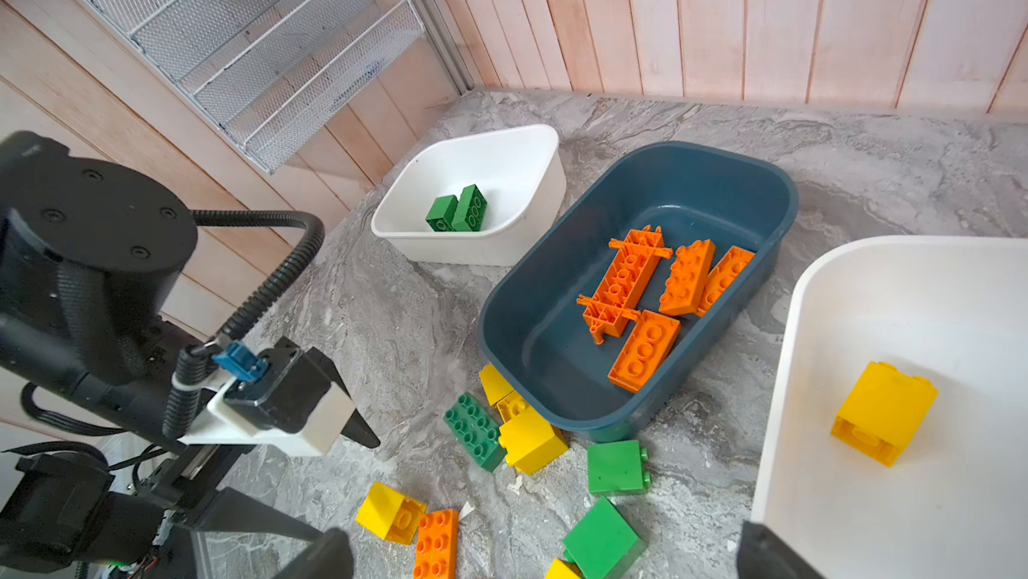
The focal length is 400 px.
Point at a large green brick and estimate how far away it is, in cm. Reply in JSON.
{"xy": [605, 544], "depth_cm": 24.2}
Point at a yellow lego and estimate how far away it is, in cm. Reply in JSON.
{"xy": [885, 409], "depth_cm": 21.7}
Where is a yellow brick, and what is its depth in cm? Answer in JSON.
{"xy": [392, 512], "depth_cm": 31.4}
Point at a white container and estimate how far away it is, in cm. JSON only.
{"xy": [510, 160], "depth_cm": 51.7}
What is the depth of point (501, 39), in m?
0.678
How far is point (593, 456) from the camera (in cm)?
28.8
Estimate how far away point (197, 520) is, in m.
0.217
